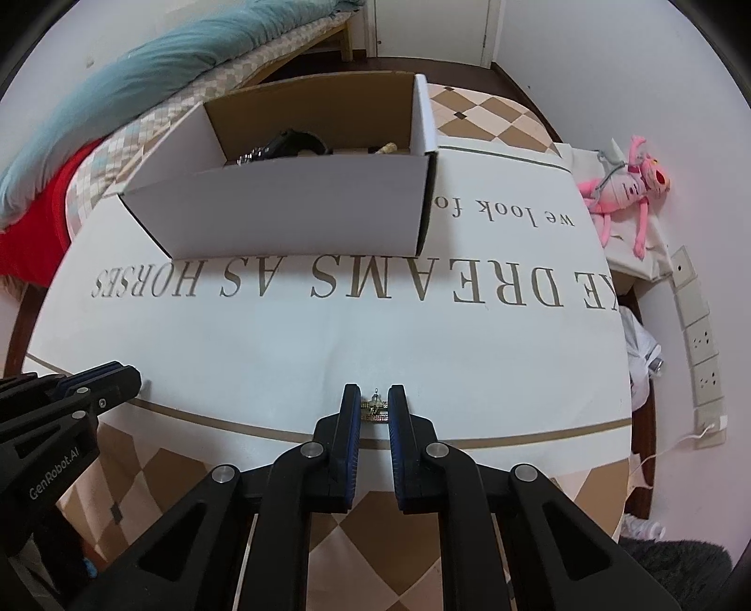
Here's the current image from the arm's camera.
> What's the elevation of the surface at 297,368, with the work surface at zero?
0.0 cm.
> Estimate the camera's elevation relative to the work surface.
13.7 cm.
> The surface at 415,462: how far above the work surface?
5.4 cm.
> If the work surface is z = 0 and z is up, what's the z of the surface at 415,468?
5.5 cm.
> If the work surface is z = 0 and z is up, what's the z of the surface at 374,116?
3.3 cm.
